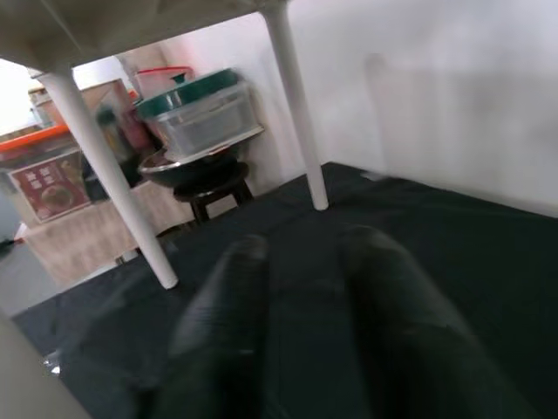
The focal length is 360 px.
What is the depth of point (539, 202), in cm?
53.2
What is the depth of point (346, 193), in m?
0.747
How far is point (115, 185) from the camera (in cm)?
45.2
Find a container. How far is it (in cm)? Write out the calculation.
Pixel: (41, 181)
Endpoints: (29, 134), (55, 217)
Span in pixels = √((55 - 29)² + (217 - 134)²) = 87 px
Real span ≈ 28.3 cm
Distance = focal length · real span / span in pixels = 360 · 28.3 / 87 = 117.1 cm
